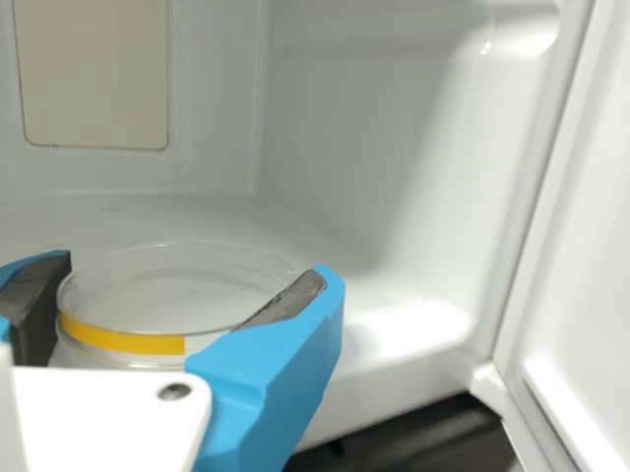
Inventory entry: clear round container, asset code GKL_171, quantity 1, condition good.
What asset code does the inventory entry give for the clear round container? The asset code is GKL_171.
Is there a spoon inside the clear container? No
Could you estimate how far the beige panel located at x=94, y=74 is from the camera? Roughly is fine. 324 millimeters
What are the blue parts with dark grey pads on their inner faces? They are the fingers of a gripper.
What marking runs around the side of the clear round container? A yellow-orange band
